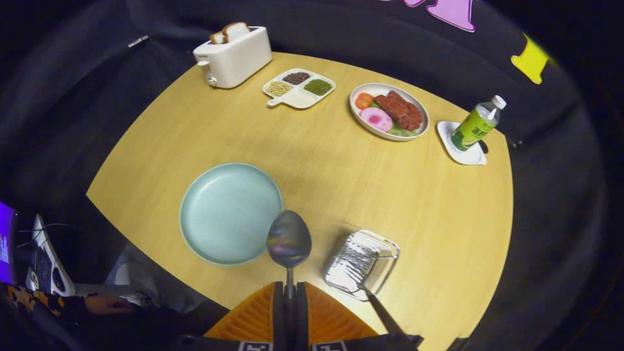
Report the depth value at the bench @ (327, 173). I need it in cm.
Approximately 42.2 centimeters.
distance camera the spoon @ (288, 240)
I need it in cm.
Approximately 15.0 centimeters.
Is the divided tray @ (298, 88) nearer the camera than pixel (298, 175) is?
No.
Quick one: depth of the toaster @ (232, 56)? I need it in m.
Approximately 0.447 meters.
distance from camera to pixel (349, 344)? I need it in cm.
Approximately 5.5 centimeters.
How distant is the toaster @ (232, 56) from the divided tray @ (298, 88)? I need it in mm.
Approximately 204 millimeters.
